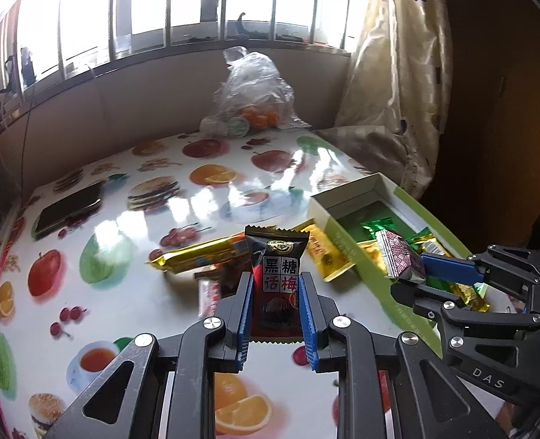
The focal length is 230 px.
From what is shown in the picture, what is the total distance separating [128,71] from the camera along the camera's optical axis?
363 mm

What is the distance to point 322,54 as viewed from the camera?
0.563 meters

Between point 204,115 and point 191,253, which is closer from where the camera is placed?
point 191,253

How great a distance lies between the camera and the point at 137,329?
177mm

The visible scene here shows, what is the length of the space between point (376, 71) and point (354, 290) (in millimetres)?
715

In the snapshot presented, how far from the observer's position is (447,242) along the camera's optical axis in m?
0.244

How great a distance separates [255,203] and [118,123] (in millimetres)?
409

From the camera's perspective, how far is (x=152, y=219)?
28.4cm

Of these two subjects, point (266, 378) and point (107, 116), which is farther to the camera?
point (107, 116)

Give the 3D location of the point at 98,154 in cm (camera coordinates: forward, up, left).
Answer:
(42.1, 15.9, 41.9)

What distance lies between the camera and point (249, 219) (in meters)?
0.294

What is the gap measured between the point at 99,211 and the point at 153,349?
0.334 metres

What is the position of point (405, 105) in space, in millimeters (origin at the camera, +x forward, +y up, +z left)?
(509, 331, -389)

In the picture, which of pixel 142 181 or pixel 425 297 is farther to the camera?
pixel 142 181

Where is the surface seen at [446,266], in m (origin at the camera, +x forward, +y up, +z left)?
(0.128, -0.034, -0.130)

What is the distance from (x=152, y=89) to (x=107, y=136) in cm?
15.7

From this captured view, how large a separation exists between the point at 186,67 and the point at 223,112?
16.8 cm

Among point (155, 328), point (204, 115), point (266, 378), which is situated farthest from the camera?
point (204, 115)

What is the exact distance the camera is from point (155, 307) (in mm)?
197

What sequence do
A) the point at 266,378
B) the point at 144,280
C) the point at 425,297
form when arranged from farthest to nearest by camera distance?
the point at 144,280
the point at 266,378
the point at 425,297

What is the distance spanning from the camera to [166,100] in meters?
0.451

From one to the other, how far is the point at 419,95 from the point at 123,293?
0.806 m

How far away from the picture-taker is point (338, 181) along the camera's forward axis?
365 millimetres
